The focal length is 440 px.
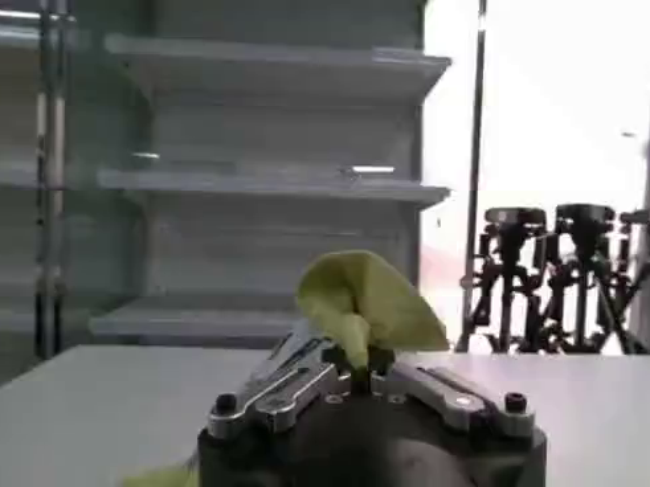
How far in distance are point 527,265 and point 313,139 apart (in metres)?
0.799

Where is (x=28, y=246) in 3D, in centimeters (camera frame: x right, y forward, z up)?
(-96.0, 141.9, -1.1)

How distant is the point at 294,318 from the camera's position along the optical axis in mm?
1187

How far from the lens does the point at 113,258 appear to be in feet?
4.113

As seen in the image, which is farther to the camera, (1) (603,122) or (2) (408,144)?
(1) (603,122)

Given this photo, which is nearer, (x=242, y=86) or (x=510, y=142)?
(x=242, y=86)

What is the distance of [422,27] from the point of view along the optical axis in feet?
5.105

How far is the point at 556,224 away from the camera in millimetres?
1299

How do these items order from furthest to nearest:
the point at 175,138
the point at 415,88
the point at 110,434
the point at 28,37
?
the point at 175,138 → the point at 415,88 → the point at 28,37 → the point at 110,434

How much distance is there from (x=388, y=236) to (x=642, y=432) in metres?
1.083

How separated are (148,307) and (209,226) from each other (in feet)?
1.114

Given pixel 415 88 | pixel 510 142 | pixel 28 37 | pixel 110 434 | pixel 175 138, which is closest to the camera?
pixel 110 434

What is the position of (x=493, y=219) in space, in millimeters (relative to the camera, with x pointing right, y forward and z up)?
(535, 1381, 78)

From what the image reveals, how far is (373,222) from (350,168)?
0.205 metres

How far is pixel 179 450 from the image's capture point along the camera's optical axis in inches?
14.81

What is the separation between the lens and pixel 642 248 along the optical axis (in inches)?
57.75

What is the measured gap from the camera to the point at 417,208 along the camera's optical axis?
149.0cm

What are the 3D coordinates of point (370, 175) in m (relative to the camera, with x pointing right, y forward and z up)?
(0.157, 1.517, 0.236)

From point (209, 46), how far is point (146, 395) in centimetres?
91.4

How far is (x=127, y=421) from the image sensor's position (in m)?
0.429

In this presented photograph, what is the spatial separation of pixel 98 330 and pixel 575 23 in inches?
80.30

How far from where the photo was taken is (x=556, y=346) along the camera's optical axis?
1276 mm

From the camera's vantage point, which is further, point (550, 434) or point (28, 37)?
point (28, 37)
